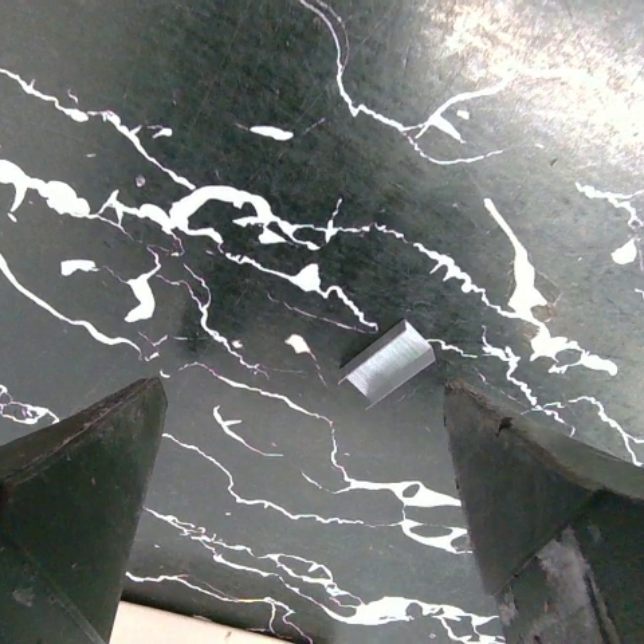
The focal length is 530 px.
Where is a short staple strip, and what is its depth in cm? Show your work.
Location: (385, 364)
Edges: (357, 388), (423, 336)
Size in pixels = sqrt((423 - 357)**2 + (388 - 336)**2) = 84 px
True size ~ 2.6 cm
Distance from the camera = focal length * true size / size in pixels = 530 * 2.6 / 84 = 16.4 cm
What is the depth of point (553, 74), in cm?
11.8
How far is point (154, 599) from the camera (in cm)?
21.6
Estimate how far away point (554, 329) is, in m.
0.145
